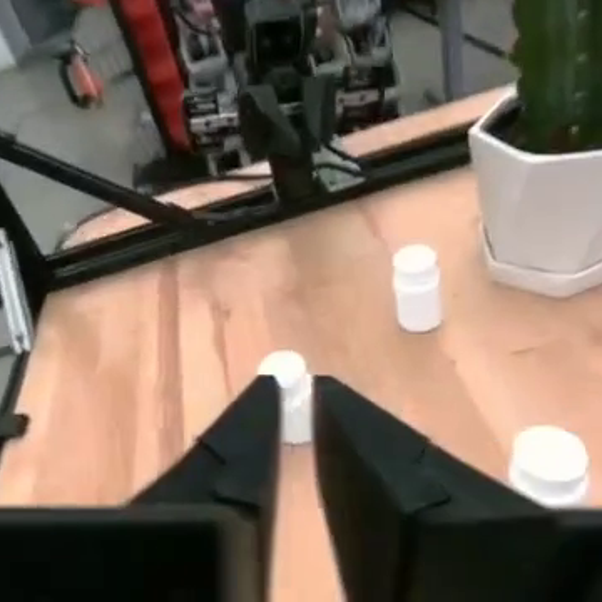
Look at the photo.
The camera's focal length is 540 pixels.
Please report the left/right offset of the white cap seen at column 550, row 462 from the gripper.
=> 159 millimetres right, roughly.
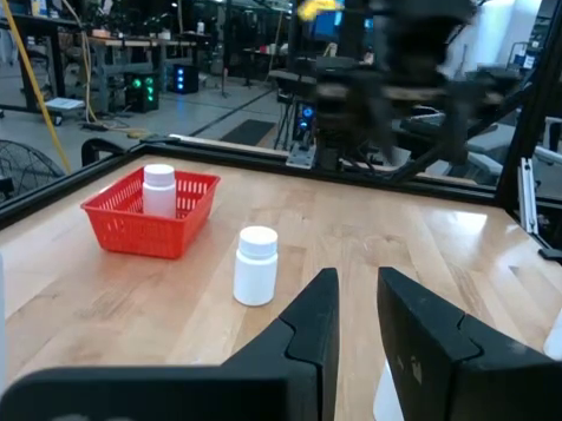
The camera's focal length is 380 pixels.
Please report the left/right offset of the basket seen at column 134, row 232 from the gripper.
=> 211 millimetres left, roughly.
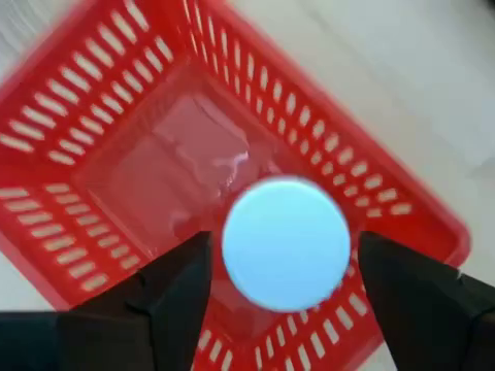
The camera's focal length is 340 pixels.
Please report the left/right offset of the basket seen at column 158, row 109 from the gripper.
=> 57 millimetres left, roughly.
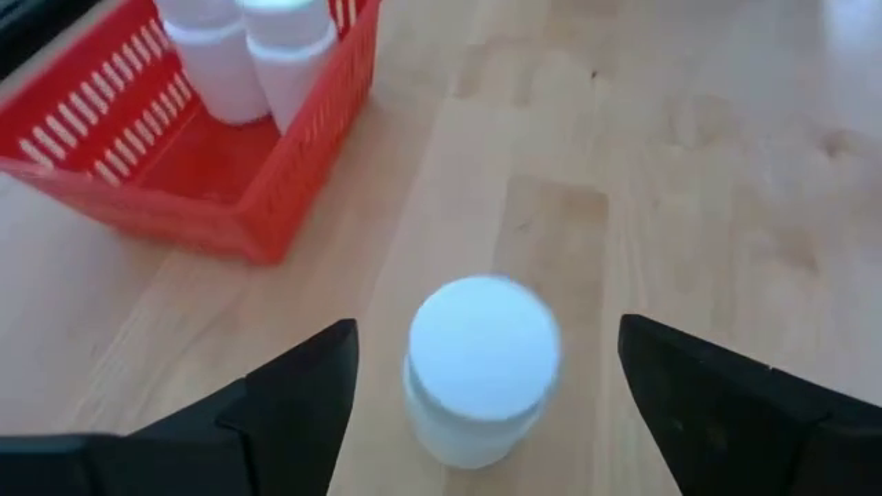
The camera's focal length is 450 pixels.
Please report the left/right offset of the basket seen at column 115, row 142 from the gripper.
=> 162 millimetres left, roughly.
